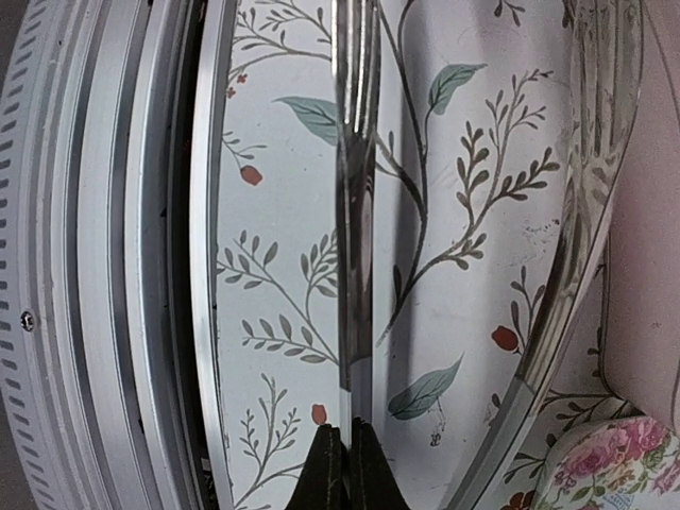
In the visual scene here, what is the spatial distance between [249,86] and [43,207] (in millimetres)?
115

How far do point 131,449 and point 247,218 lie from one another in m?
0.12

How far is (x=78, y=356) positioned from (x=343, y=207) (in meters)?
0.14

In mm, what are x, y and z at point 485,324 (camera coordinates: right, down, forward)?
(48, 24, 113)

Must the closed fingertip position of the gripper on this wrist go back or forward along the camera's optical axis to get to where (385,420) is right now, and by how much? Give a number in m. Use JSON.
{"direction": "forward", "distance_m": 0.024}

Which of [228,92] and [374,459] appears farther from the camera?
[228,92]

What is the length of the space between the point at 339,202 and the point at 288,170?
0.069 feet

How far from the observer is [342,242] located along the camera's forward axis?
0.374 ft

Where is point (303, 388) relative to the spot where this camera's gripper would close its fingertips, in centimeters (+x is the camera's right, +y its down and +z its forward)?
(-1.5, -0.5, 2.7)

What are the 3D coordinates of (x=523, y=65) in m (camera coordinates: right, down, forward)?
(0.067, -0.069, 0.111)

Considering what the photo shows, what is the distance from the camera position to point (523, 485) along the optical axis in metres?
0.11

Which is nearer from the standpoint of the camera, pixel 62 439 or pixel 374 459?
pixel 374 459

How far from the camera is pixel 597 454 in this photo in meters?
0.10

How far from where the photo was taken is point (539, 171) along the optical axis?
11.1cm

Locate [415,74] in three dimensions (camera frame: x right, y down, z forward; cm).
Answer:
(2.6, -6.2, 11.5)

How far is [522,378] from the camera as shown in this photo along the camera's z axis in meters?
0.11

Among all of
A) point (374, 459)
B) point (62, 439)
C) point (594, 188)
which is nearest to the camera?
point (374, 459)

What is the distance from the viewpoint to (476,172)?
0.11 m

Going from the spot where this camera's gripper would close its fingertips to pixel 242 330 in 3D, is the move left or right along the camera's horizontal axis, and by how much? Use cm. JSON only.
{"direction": "left", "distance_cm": 3.6}

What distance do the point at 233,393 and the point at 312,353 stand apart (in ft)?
0.12

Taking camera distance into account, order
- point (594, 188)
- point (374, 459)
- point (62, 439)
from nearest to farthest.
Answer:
1. point (374, 459)
2. point (594, 188)
3. point (62, 439)

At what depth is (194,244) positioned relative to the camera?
128 mm

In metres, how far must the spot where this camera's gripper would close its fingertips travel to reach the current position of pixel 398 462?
0.04

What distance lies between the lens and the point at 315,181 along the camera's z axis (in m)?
0.12

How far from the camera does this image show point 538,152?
111mm

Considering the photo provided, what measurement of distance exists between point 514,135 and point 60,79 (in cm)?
21.0
